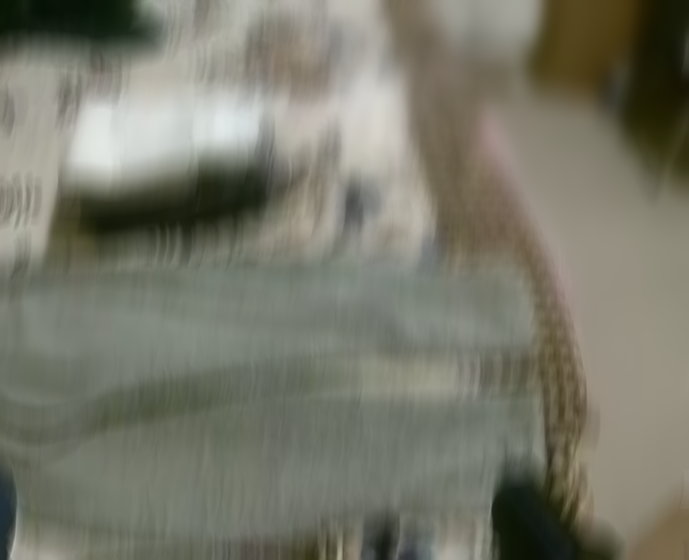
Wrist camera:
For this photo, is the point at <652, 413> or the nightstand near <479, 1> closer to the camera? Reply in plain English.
The closer one is the point at <652, 413>.
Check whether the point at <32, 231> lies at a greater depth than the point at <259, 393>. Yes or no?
yes
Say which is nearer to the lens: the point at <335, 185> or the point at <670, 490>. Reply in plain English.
The nearer one is the point at <335, 185>.
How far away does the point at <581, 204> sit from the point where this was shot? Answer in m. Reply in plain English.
1.76m, roughly.
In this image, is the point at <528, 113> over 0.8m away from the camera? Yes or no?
yes
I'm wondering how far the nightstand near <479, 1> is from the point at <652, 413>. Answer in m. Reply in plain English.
Around 1.36m, point to point.
